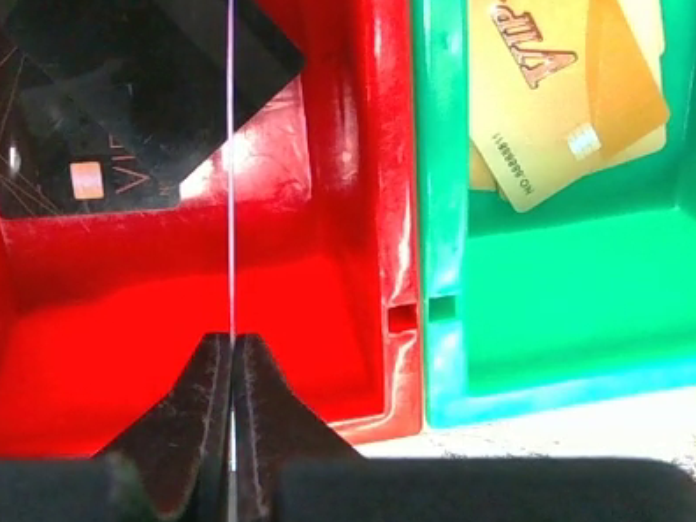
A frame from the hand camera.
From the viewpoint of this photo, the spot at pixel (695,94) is 248 millimeters away.
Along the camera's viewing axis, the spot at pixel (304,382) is 194 millimeters out.
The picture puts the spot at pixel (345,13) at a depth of 153 millimeters.
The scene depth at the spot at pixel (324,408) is 187 millimeters.
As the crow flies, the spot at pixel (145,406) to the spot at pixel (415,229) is 87 millimeters.
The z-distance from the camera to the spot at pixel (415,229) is 164 millimeters.
